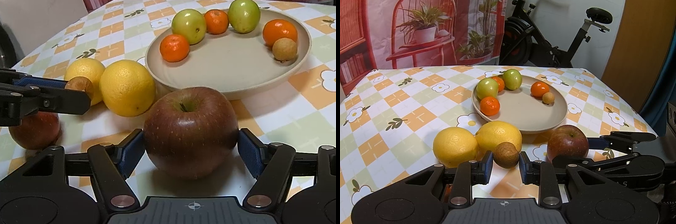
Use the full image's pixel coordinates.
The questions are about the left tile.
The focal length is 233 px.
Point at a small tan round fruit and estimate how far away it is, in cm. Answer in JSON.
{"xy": [285, 48], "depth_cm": 23.5}
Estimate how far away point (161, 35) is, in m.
0.32
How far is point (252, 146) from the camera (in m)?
0.11
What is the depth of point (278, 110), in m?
0.20
